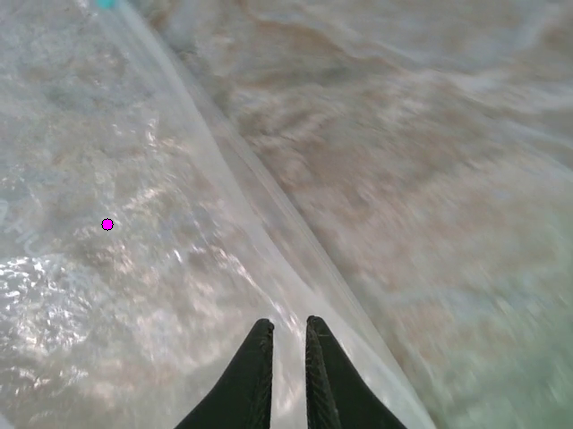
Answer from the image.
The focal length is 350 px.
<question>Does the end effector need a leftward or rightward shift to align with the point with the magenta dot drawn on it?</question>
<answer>My answer: left.</answer>
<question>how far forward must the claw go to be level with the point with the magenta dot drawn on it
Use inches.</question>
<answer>Around 2.0 inches to go.</answer>
